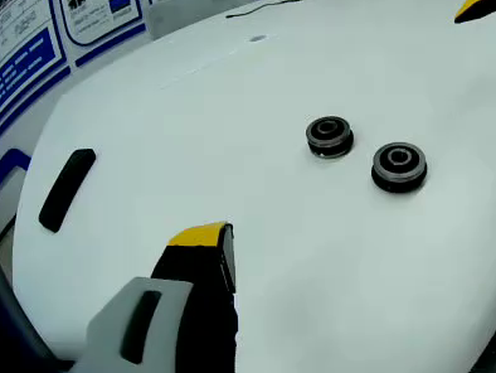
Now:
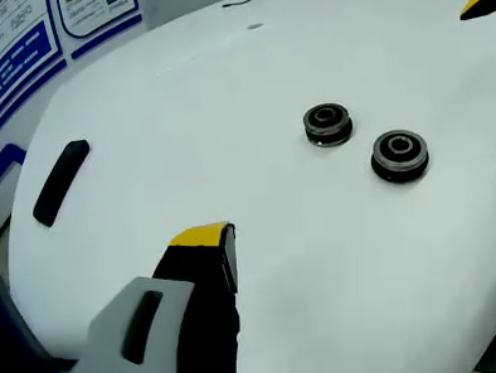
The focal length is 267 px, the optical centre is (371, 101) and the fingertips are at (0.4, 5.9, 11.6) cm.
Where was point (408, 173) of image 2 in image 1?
[407, 184]
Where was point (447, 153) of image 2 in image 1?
[446, 164]
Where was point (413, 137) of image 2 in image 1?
[412, 149]
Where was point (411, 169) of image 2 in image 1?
[409, 180]
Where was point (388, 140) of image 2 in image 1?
[388, 152]
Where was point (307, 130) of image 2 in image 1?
[310, 142]
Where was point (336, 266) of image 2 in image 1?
[337, 273]
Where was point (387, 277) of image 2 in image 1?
[386, 284]
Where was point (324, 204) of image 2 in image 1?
[325, 214]
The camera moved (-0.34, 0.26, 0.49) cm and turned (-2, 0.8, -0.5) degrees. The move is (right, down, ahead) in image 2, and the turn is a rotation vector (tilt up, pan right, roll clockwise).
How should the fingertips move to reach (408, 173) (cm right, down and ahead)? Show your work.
Match in image 1: (407, 184)
Lens distortion: small
With the camera's turn undone = (407, 184) rotated by (2, -0.8, 0.5) degrees = (402, 174)
Parallax in x = 402 - 408 = -6 px, too small to triangulate
Depth ≈ 19.1 cm
Right of the camera ≈ 2.7 cm
Down from the camera ≈ 5.3 cm
From the fingertips = (right, down, depth) - fingertips = (2.7, 5.3, 19.1) - (0.4, 5.9, 11.6) = (2.3, -0.6, 7.5) cm
Between the fingers? no
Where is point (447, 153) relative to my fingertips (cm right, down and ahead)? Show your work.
Match in image 1: (446, 164)
Lens distortion: small
With the camera's turn undone = (446, 164) rotated by (2, -0.8, 0.5) degrees = (441, 155)
Parallax in x = 441 - 447 = -6 px, too small to triangulate
Depth ≈ 21.8 cm
Right of the camera ≈ 6.5 cm
Down from the camera ≈ 4.4 cm
From the fingertips = (right, down, depth) - fingertips = (6.5, 4.4, 21.8) - (0.4, 5.9, 11.6) = (6.1, -1.5, 10.2) cm
Between the fingers? no
